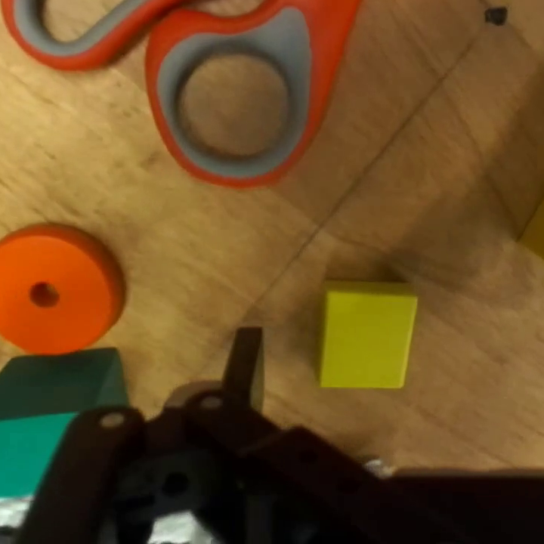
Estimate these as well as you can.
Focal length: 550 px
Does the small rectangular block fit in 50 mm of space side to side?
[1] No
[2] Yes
[2]

